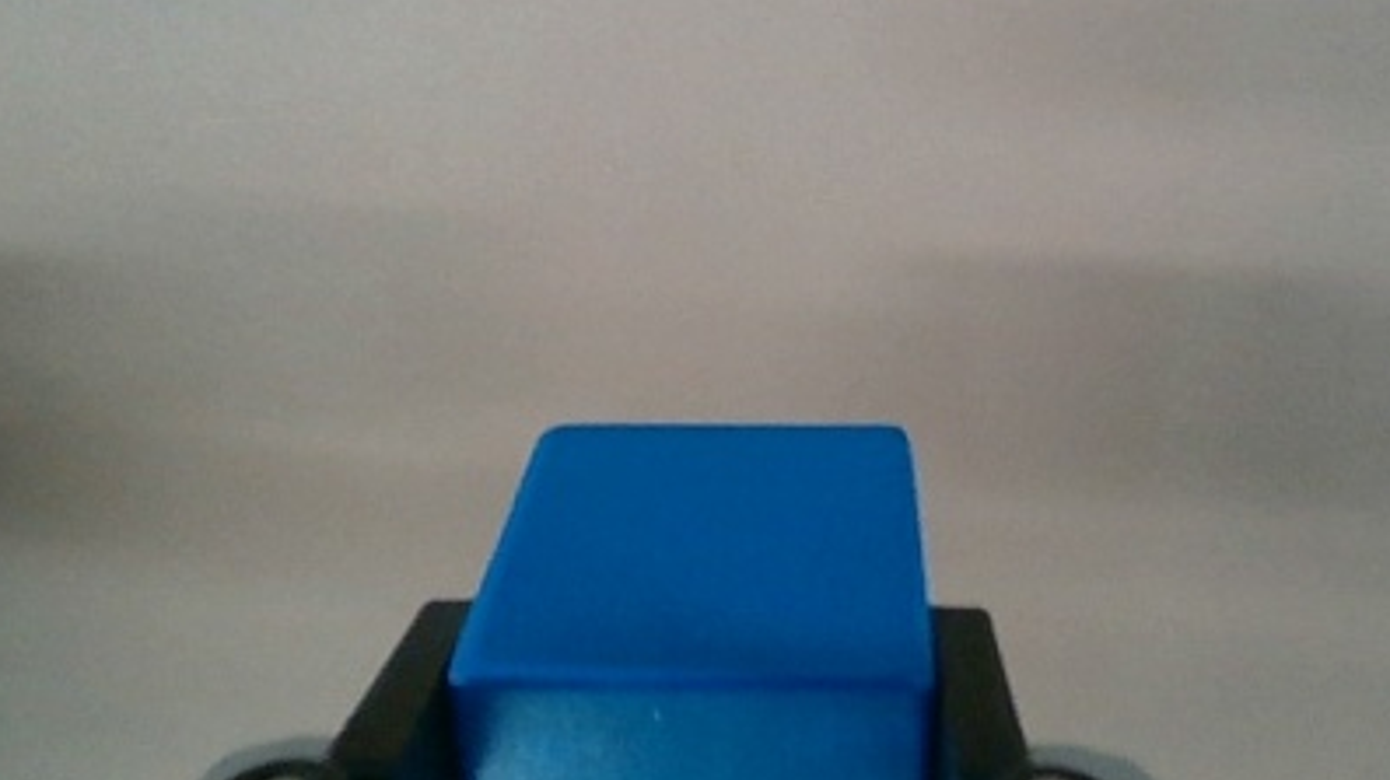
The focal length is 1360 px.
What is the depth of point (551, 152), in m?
0.36
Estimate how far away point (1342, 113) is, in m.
0.34
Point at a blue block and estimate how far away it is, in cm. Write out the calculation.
Pixel: (691, 690)
Endpoints: (460, 725), (929, 725)
Size in pixels = 929 - 460 = 469 px
Physical size: about 4.6 cm
Distance from the camera = focal length * physical size / size in pixels = 1360 * 4.6 / 469 = 13.3 cm
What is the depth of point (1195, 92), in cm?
33.8
